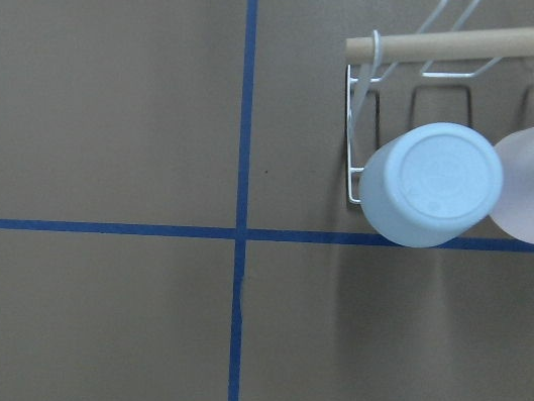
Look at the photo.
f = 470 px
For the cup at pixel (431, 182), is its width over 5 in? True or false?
false
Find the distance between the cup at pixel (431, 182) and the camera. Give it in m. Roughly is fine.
Roughly 0.24 m from the viewpoint.
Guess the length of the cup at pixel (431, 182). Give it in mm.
Maybe 86 mm.
